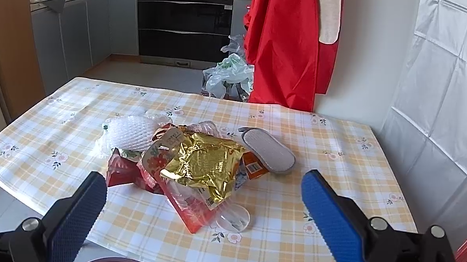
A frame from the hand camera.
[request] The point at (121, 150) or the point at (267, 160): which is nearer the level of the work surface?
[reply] point at (267, 160)
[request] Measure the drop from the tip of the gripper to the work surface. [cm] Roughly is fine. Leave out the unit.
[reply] 32
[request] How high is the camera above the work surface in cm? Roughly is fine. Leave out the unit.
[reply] 41
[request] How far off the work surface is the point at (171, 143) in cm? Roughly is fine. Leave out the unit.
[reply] 12
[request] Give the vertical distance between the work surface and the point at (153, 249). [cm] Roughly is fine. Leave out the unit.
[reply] 0
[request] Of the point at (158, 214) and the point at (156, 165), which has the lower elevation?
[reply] point at (158, 214)
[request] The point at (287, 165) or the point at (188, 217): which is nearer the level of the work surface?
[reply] point at (287, 165)
